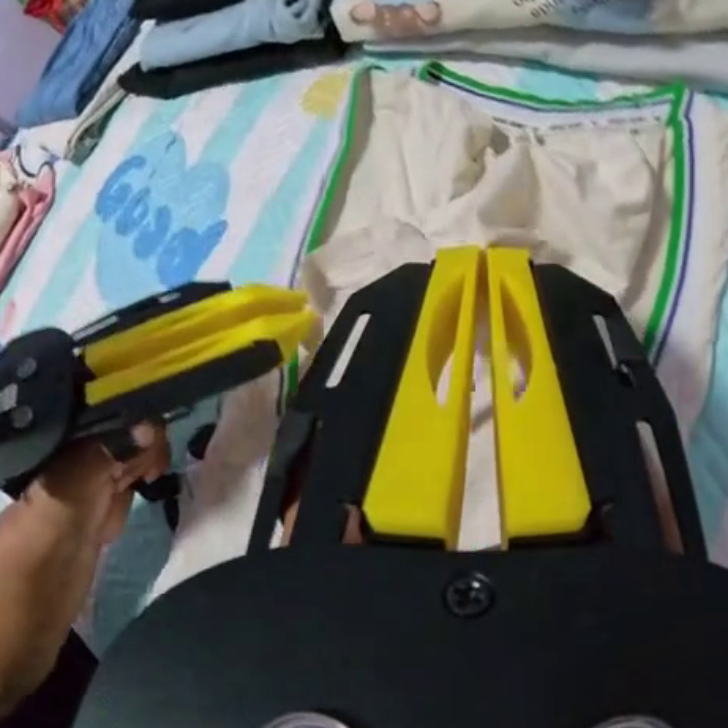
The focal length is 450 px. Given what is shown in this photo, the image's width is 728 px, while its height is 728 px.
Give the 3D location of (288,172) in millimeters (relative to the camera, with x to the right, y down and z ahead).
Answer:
(-73, -164, 373)

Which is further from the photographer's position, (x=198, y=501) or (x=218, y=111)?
(x=218, y=111)

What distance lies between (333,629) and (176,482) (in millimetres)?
329

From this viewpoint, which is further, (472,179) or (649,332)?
(472,179)

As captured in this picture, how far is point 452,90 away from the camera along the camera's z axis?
0.31 metres

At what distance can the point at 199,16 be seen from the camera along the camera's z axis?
0.41m

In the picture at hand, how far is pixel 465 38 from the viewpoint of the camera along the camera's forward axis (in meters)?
0.29

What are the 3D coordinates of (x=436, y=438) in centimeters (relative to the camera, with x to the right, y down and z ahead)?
(1.2, 1.3, 7.5)

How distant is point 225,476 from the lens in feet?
1.04

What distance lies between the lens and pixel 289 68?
0.41m

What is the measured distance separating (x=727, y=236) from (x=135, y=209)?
55.9 centimetres

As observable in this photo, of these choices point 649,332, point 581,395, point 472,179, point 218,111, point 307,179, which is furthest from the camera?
point 218,111

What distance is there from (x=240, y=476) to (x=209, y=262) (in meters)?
0.19

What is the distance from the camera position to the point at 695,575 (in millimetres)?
45

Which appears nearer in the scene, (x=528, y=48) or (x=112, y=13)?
(x=528, y=48)

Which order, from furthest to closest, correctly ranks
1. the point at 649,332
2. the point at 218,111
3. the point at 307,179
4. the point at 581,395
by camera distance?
the point at 218,111 > the point at 307,179 > the point at 649,332 > the point at 581,395

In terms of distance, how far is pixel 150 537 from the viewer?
0.34 meters

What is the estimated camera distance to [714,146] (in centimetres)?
19.3

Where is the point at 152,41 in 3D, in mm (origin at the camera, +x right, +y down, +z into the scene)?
(-310, -394, 467)

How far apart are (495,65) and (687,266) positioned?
9.23 inches

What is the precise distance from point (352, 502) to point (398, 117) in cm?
31.1

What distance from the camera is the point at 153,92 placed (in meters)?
0.51

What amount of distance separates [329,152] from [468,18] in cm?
15.1
